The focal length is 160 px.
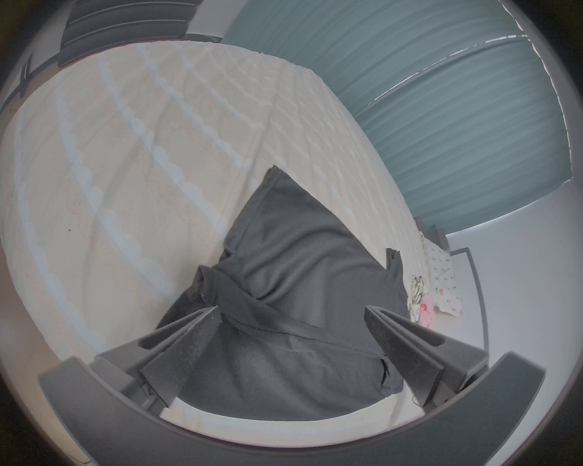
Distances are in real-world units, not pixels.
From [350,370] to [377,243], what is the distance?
31.6cm

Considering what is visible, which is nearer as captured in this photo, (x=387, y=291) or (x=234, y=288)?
(x=234, y=288)

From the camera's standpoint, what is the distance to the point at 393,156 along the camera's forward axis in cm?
121.6

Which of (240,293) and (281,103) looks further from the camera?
(281,103)

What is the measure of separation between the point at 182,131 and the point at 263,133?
0.126 metres

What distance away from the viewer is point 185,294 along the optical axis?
0.361ft

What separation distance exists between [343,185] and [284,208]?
225mm

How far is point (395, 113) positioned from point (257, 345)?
1.657 meters

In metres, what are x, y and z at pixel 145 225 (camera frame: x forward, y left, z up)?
(0.106, 0.124, 0.007)

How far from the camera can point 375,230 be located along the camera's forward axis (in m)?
0.419

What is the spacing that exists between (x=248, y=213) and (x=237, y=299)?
0.091 meters

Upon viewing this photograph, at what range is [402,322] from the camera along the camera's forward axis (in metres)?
0.062

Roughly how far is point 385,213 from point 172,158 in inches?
25.20

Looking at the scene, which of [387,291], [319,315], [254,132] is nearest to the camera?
[319,315]

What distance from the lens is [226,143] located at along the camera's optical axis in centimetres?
18.4

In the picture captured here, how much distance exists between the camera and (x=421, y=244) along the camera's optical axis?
1.092 meters

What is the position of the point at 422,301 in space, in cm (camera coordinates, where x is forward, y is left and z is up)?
(49.1, -53.2, -27.5)

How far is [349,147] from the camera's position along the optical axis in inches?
20.43

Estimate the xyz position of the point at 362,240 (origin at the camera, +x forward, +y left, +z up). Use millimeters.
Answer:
(344, -165, -15)

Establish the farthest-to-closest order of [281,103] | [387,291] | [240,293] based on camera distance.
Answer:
[387,291] > [281,103] > [240,293]

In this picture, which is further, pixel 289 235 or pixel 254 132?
pixel 254 132

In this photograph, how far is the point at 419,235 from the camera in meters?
1.173

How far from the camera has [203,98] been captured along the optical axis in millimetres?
178
